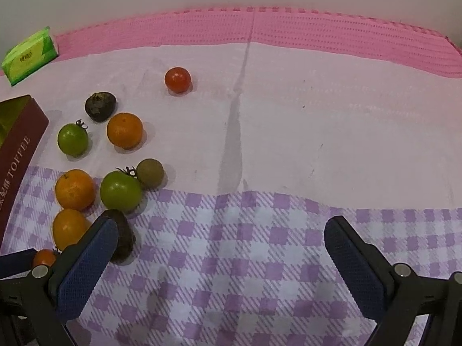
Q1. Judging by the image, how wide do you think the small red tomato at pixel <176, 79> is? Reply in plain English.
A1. A grasp on the small red tomato at pixel <176, 79> requires a jaw opening of about 3.1 cm.

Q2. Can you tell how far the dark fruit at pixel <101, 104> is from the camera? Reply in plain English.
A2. The dark fruit at pixel <101, 104> has a depth from the camera of 26.5 cm.

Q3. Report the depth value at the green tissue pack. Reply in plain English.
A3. The depth of the green tissue pack is 38.3 cm.

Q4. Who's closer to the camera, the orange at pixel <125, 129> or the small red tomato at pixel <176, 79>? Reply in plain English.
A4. Comparing how far the orange at pixel <125, 129> and the small red tomato at pixel <176, 79> are from the camera, the nearer is the orange.

